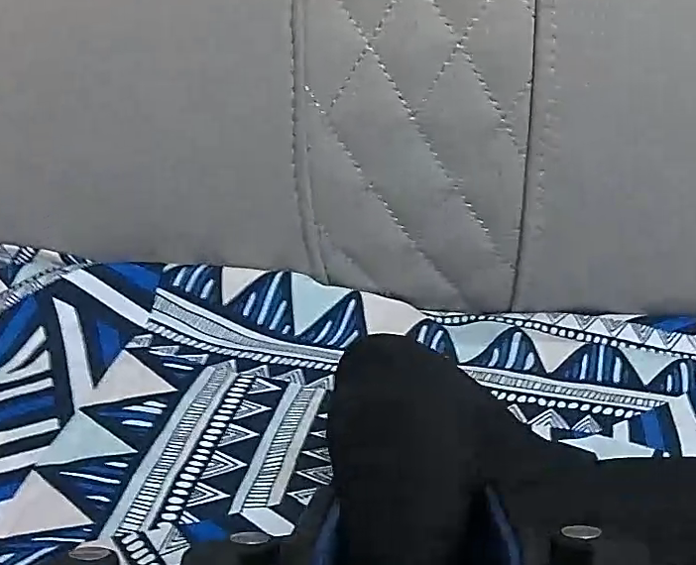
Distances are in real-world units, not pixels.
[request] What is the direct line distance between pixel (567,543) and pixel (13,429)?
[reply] about 19.8 centimeters
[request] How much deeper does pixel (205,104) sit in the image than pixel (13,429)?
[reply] about 4.8 centimeters
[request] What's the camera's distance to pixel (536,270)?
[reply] about 27.1 centimeters
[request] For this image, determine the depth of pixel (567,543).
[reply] about 9.7 centimeters
